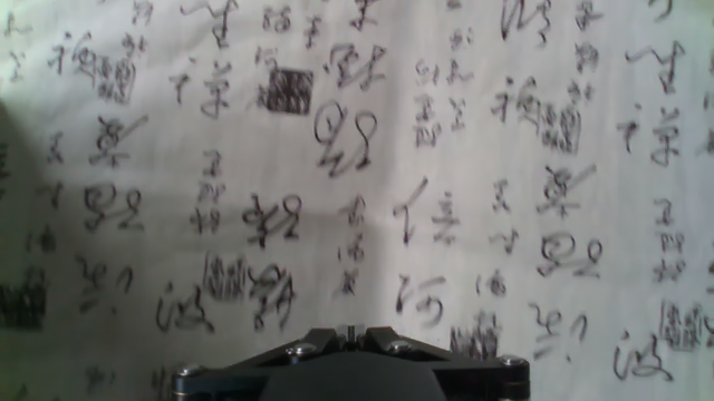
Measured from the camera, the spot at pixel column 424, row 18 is 350 millimetres away.
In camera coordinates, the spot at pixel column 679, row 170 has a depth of 342 millimetres.
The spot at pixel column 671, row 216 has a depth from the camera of 340 millimetres.
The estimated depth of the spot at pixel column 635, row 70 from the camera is 346 millimetres.
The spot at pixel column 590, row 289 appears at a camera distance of 338 millimetres.
